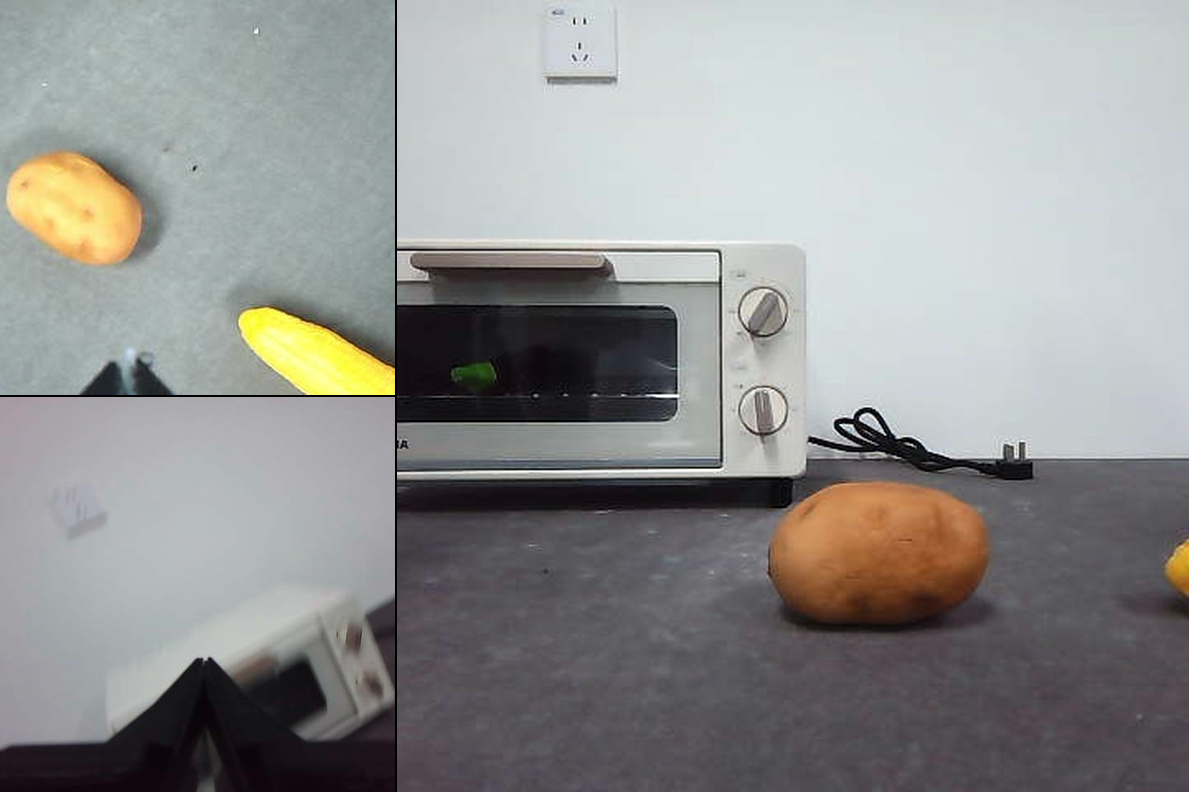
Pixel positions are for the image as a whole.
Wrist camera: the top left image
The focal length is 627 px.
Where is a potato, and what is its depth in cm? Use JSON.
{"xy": [76, 210], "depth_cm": 38.3}
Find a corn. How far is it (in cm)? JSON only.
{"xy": [342, 384], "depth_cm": 37.1}
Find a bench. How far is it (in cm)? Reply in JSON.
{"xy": [299, 90], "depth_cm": 45.3}
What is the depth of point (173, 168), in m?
0.444
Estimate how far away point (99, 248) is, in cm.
38.7
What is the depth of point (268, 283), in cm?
42.5
